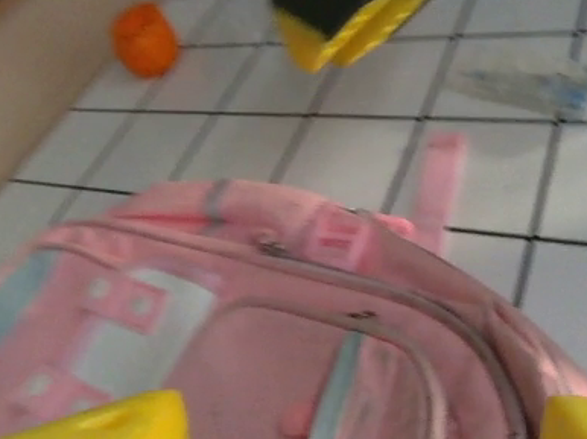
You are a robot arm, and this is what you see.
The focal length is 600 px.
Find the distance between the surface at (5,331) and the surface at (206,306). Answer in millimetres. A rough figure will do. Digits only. 132
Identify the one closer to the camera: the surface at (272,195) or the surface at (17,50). surface at (272,195)
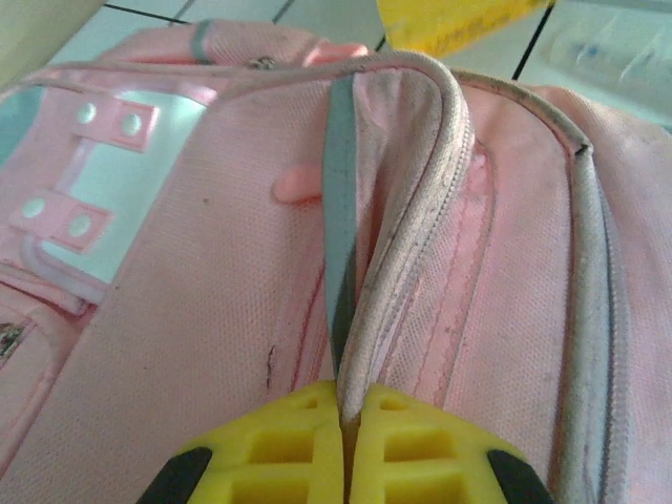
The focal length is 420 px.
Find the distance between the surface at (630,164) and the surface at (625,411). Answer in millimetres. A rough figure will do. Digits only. 72
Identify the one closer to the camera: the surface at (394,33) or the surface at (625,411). surface at (625,411)
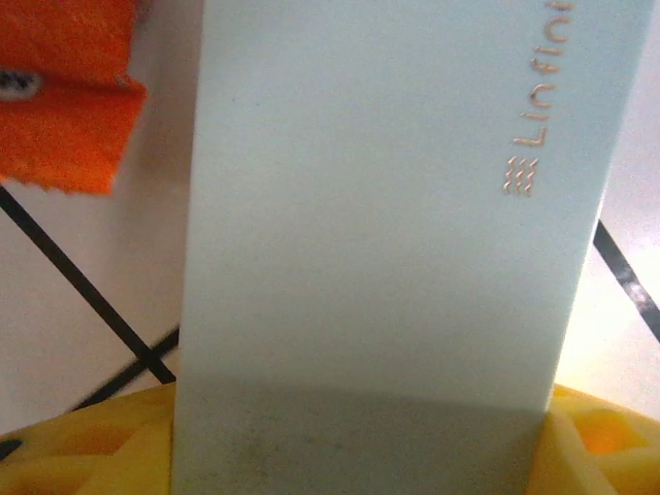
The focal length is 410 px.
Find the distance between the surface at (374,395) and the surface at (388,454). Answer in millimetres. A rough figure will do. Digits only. 10
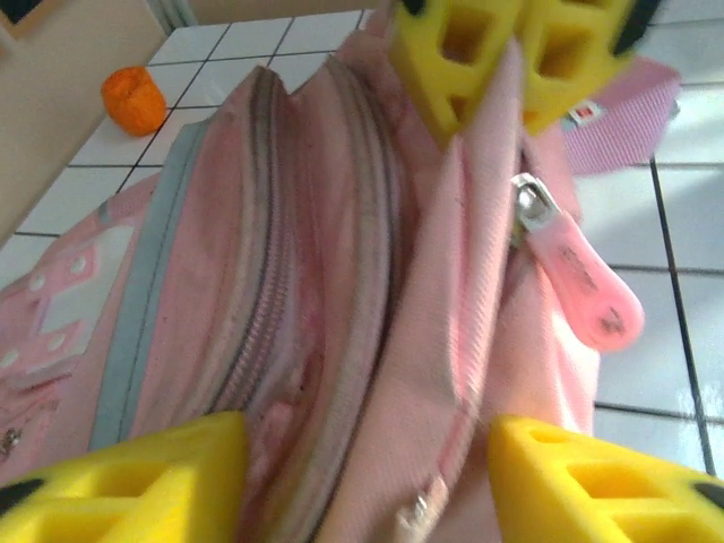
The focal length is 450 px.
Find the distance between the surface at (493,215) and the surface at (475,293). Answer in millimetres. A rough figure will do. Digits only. 15
